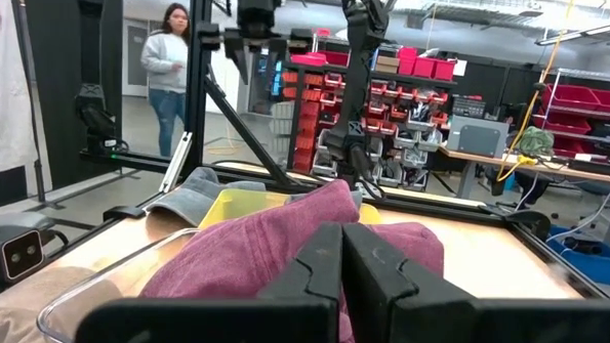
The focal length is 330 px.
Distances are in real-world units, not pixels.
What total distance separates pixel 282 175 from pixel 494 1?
4515mm

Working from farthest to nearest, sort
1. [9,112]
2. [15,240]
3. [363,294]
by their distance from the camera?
[9,112] > [15,240] > [363,294]

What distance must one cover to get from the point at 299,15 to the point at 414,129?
3.208 metres

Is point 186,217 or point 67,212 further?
point 67,212

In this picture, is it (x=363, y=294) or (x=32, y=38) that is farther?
(x=32, y=38)

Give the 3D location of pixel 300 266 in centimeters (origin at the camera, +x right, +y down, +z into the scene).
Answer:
(-0.1, 2.0, 7.0)

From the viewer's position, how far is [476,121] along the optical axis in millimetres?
2033

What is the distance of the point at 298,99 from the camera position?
2538 millimetres

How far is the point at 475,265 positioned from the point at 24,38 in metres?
2.647

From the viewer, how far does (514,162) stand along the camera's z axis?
201.4 cm

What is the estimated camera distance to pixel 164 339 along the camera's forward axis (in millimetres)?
36

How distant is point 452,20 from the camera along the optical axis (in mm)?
4177

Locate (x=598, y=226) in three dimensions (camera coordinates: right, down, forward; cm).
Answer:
(241.8, 45.6, 267.9)

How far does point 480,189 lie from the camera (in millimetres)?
3231

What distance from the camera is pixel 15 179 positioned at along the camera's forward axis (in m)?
2.074

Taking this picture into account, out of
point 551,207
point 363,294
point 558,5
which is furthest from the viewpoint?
point 558,5

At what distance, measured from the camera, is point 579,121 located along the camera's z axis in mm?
3466

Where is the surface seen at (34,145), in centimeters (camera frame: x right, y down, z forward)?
(-177.6, -16.8, 215.7)

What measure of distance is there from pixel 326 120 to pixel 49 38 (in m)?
1.936

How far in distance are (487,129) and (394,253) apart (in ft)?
7.398

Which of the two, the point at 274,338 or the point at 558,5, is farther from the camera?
the point at 558,5

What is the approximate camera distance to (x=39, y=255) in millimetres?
378

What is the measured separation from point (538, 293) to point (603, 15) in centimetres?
494.8
